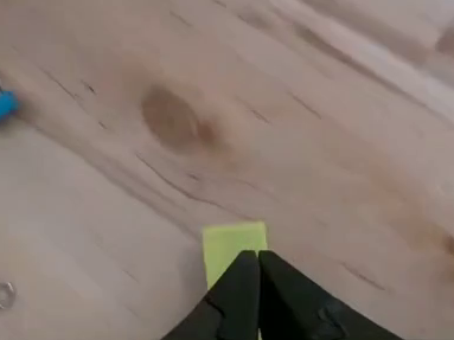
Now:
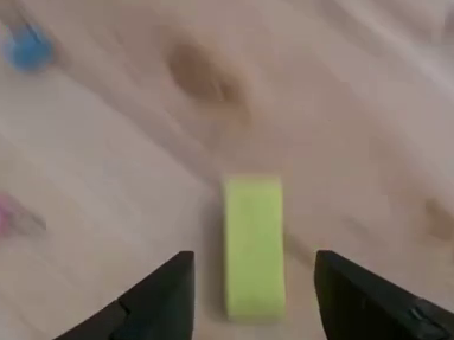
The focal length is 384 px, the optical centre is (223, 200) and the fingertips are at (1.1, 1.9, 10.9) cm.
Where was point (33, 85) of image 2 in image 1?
[2, 144]
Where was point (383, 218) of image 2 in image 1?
[393, 262]
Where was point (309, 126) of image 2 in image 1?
[298, 165]
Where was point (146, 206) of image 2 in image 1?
[122, 264]
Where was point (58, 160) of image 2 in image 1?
[27, 220]
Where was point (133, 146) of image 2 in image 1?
[107, 200]
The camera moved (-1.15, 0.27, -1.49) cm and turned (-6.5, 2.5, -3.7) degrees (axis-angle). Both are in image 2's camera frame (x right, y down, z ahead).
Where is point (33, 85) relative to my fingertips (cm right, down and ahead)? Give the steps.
In image 1: (2, 144)
Lens distortion: small
Without the rotation = (2, 144) rotated by (6.5, -2.5, 3.7) degrees = (-21, 81)
Parallax in x = -21 - 33 = -54 px
Pixels from centre = -21 - 223 = -244 px
Depth = (focal length · move right - pixels from centre · move ahead) / parallax = (384 · (-1.15) - (-244) · (-1.49)) / (-54) = (-441.6 - 363.56) / (-54) = -805.16 / (-54) = 14.9 cm
Right of the camera = (x - centre x) · depth / focal length = (33 - 223) · 14.9 / 384 = -7.4 cm
Down from the camera = (y - centre y) · depth / focal length = (85 - 200) · 14.9 / 384 = -4.5 cm
Offset = (right, down, depth) - fingertips = (-7.4, -4.5, 14.9) - (1.1, 1.9, 10.9) = (-8.5, -6.4, 4.0) cm
Would the fingertips close on that exact spot? no
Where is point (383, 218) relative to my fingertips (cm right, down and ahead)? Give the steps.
In image 1: (393, 262)
Lens distortion: small
Without the rotation = (393, 262) rotated by (6.5, -2.5, 3.7) degrees = (368, 227)
Parallax in x = 368 - 383 = -15 px
Pixels from centre = 368 - 223 = 145 px
Depth = (focal length · move right - pixels from centre · move ahead) / parallax = (384 · (-1.15) - 145 · (-1.49)) / (-15) = (-441.6 - (-216.05)) / (-15) = -225.55 / (-15) = 15.0 cm
Right of the camera = (x - centre x) · depth / focal length = (383 - 223) · 15.0 / 384 = 6.2 cm
Down from the camera = (y - centre y) · depth / focal length = (218 - 200) · 15.0 / 384 = 0.7 cm
Offset = (right, down, depth) - fingertips = (6.2, 0.7, 15.0) - (1.1, 1.9, 10.9) = (5.1, -1.2, 4.1) cm
Would the fingertips close on that exact spot? no
